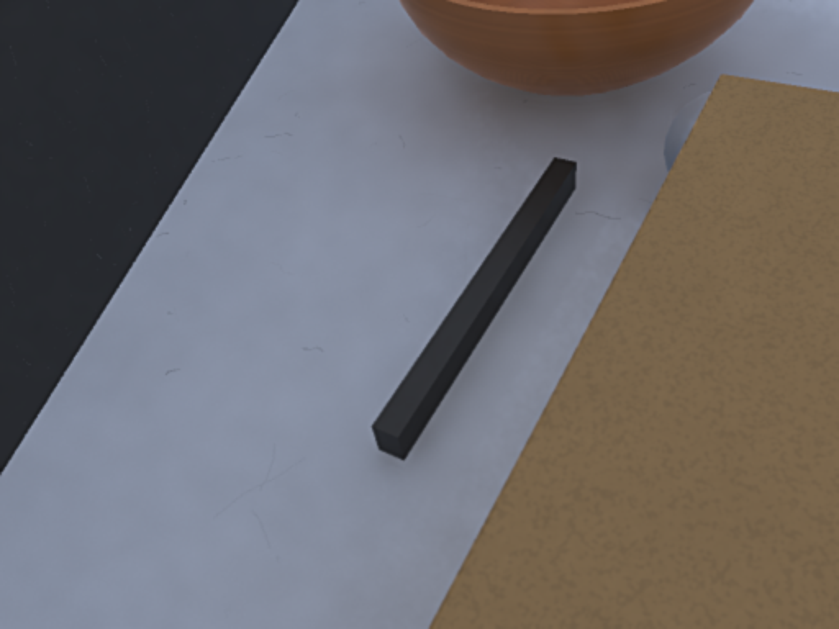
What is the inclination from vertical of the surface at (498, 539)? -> 90 deg
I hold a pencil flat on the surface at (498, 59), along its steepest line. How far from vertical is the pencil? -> 25 deg
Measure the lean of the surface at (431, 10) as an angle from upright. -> 6 deg
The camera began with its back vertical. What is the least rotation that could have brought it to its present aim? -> 48 deg
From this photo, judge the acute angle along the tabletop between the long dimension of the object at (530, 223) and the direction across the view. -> 60 deg
